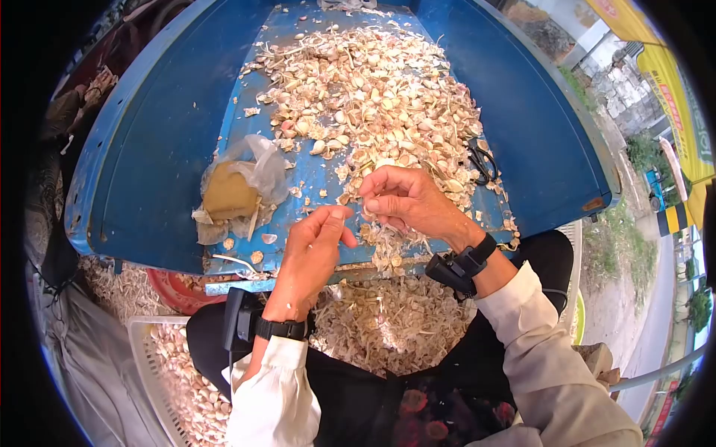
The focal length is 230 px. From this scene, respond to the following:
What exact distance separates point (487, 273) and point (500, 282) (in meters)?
0.023

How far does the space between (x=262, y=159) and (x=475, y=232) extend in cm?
28.6

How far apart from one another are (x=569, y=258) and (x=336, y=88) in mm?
611

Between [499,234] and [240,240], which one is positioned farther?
[499,234]

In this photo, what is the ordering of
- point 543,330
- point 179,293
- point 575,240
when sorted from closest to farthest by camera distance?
point 543,330
point 179,293
point 575,240

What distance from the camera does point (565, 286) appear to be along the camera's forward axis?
1.021 ft

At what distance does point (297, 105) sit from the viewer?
385 millimetres

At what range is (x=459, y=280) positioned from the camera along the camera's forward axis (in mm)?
299

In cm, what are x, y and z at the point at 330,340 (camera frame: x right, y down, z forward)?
(-10.5, 26.0, 52.2)

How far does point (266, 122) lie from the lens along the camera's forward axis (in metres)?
0.388

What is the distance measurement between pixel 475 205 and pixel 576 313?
3.184ft

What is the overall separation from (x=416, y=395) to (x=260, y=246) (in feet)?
1.176

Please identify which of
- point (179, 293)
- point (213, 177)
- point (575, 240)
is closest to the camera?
point (213, 177)

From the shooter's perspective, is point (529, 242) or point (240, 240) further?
point (529, 242)

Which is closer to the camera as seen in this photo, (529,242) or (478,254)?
(478,254)

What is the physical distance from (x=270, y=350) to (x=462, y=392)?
0.318 metres

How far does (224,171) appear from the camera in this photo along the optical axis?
30.7 cm

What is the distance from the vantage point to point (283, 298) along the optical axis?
19.9 cm

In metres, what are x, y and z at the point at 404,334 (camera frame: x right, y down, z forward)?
(0.068, 0.211, 0.454)

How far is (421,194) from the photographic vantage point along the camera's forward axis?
258 millimetres

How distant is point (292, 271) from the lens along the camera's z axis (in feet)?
0.687

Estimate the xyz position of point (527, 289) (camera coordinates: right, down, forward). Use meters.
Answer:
(0.201, 0.070, 0.244)

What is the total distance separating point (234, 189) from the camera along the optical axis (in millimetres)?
288
